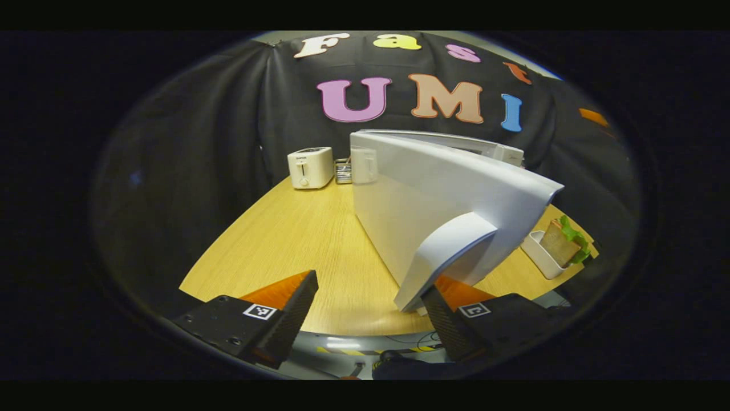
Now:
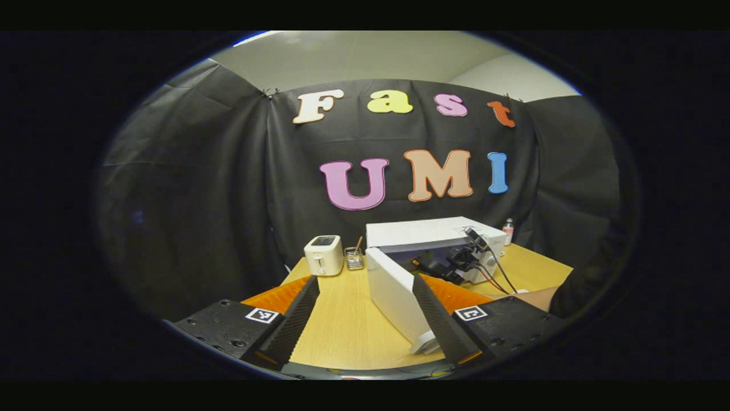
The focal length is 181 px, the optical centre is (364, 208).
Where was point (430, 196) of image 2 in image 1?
[435, 114]
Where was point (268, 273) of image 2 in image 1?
[250, 194]
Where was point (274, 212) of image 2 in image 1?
[262, 126]
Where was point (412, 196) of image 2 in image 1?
[415, 111]
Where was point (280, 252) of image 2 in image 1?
[267, 171]
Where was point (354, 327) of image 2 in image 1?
[328, 239]
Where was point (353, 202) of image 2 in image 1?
[349, 114]
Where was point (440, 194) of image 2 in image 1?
[447, 115]
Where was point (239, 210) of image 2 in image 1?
[225, 126]
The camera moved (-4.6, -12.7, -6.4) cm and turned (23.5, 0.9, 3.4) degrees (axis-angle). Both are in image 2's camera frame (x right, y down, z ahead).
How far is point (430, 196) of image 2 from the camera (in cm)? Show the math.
Same point in image 1: (435, 114)
Lens distortion: too large to triangulate
Estimated depth: about 84.6 cm
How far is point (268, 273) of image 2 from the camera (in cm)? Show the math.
Same point in image 1: (250, 194)
Lens distortion: too large to triangulate
Estimated depth: about 79.5 cm
